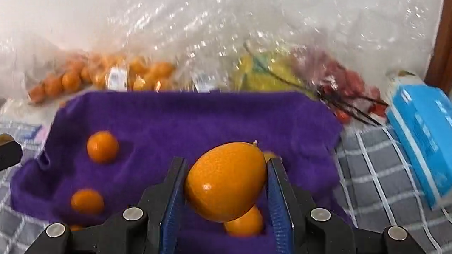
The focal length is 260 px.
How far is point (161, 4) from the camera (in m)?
0.394
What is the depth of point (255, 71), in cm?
37.6
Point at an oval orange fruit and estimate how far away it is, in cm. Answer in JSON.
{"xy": [225, 182], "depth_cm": 10.0}
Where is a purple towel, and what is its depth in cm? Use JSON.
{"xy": [154, 128], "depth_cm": 34.9}
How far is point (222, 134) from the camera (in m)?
0.332
